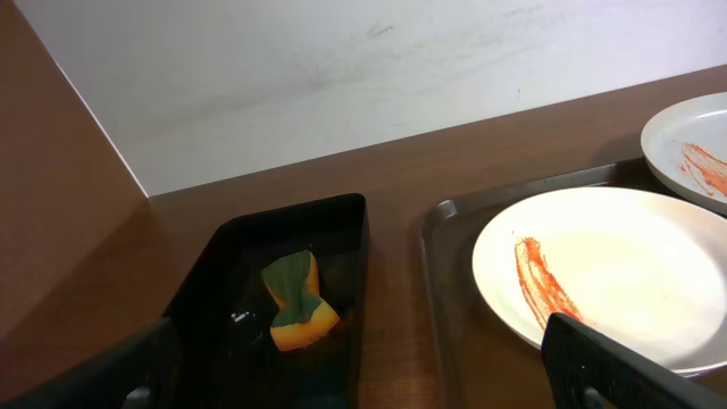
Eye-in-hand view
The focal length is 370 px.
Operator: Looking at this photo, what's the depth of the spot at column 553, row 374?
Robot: 0.091 metres
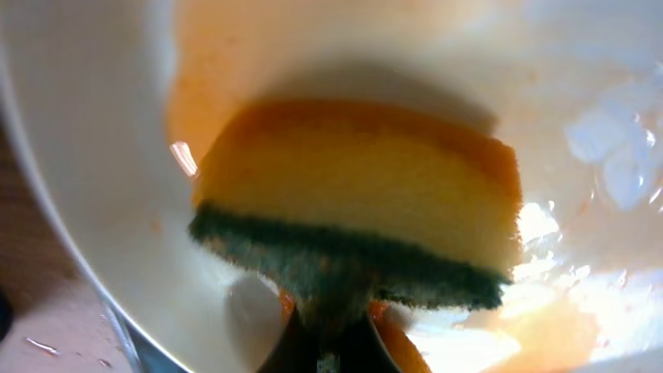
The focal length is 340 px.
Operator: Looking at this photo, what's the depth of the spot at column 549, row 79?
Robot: 0.061 metres
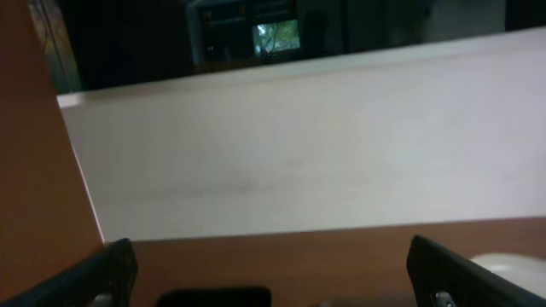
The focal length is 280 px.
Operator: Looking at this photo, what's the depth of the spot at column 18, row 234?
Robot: 0.525 metres
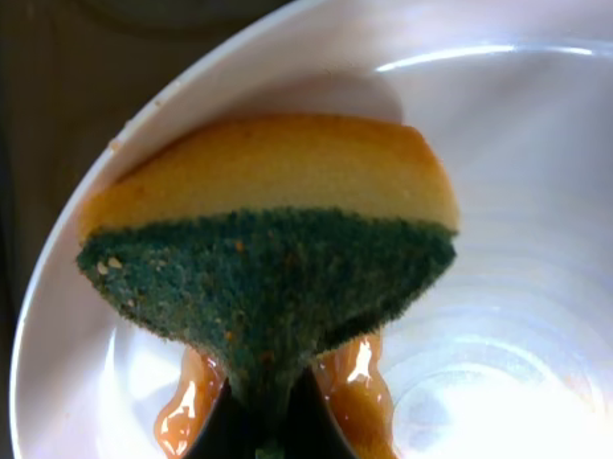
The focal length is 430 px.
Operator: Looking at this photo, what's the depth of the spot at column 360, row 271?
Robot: 0.069 metres
